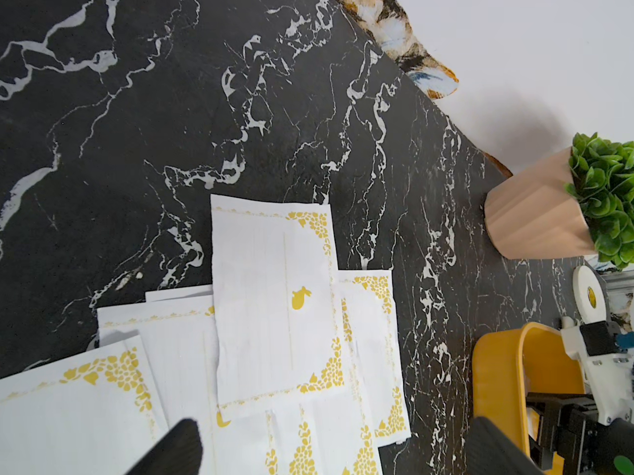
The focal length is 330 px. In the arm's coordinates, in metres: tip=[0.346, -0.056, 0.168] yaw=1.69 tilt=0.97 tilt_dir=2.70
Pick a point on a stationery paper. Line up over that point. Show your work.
Stationery paper: at (275, 271)
Spot straight below the gripper: (190, 395)
Error right in the picture ≈ 0.049 m
Error up in the picture ≈ 0.081 m
Picture right, in the arm's axes = (cos(yaw), sin(yaw)) = (cos(1.69), sin(1.69)) = (-0.119, 0.993)
Picture up, in the arm's axes = (-sin(yaw), cos(yaw)) = (-0.993, -0.119)
Move = error right × picture right + error up × picture up = 0.049 × (-0.119, 0.993) + 0.081 × (-0.993, -0.119) = (-0.086, 0.039) m
New position = tip + move = (0.346, -0.056) + (-0.086, 0.039) = (0.260, -0.017) m
Length of the move = √((-0.086)² + 0.039²) = 0.094 m
Lined up already (within 0.02 m)? 0.094 ≥ 0.02, so no
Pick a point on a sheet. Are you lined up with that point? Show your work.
Sheet: at (363, 287)
Spot straight below the gripper: (190, 395)
Error right in the picture ≈ 0.145 m
Error up in the picture ≈ 0.080 m
Picture right, in the arm's axes = (cos(yaw), sin(yaw)) = (cos(1.69), sin(1.69)) = (-0.119, 0.993)
Picture up, in the arm's axes = (-sin(yaw), cos(yaw)) = (-0.993, -0.119)
Move = error right × picture right + error up × picture up = 0.145 × (-0.119, 0.993) + 0.080 × (-0.993, -0.119) = (-0.097, 0.134) m
New position = tip + move = (0.346, -0.056) + (-0.097, 0.134) = (0.249, 0.078) m
Length of the move = √((-0.097)² + 0.134²) = 0.165 m
Lined up (within 0.02 m)? 0.165 ≥ 0.02, so no
